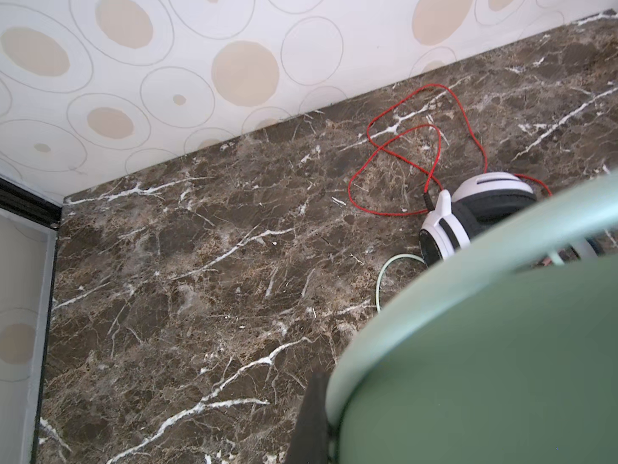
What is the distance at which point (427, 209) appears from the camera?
1.365 ft

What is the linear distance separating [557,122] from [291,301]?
0.51 meters

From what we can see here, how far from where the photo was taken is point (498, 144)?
0.44 metres

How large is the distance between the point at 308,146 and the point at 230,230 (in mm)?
190

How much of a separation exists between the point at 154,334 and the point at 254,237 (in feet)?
0.62

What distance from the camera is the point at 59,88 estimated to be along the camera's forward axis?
1.370ft

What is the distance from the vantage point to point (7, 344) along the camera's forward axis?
477mm

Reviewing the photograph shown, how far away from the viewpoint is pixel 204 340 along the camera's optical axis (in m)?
0.42

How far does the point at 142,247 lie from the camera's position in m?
0.49

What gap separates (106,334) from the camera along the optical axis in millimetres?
451

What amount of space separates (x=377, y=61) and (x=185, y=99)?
0.33 meters

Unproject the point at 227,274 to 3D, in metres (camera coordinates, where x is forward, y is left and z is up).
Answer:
(0.448, 0.120, -0.060)

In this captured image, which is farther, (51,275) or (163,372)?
(51,275)

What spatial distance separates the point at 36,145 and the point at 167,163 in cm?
17.5

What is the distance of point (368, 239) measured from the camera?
16.68 inches

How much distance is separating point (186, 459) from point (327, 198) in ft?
1.21

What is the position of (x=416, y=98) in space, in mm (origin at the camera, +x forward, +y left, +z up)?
(502, -199, 230)

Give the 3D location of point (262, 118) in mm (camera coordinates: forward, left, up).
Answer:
(533, 83, 196)

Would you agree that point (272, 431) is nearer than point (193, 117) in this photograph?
Yes

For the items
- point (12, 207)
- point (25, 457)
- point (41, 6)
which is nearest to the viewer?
point (41, 6)

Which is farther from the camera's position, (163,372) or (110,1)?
(163,372)

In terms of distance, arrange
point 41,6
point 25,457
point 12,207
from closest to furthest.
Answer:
point 41,6 → point 25,457 → point 12,207

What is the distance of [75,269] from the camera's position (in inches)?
19.85
